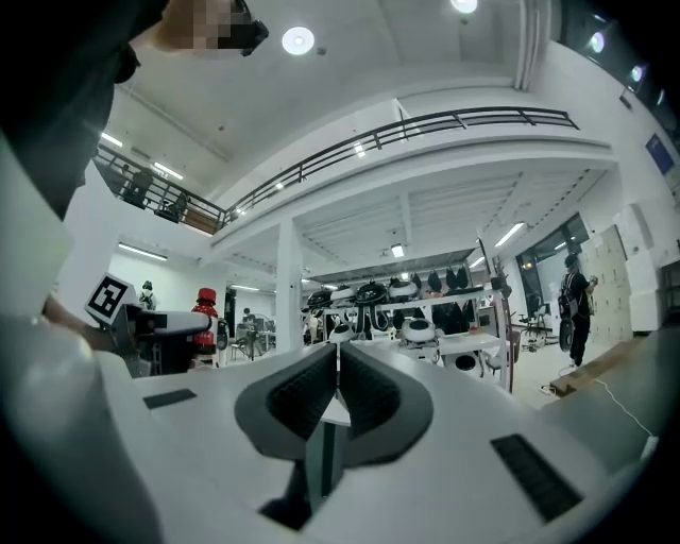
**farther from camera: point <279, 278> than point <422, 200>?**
nope

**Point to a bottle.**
<206, 309>

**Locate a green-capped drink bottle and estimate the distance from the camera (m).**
I can't answer that: there isn't a green-capped drink bottle in the photo.

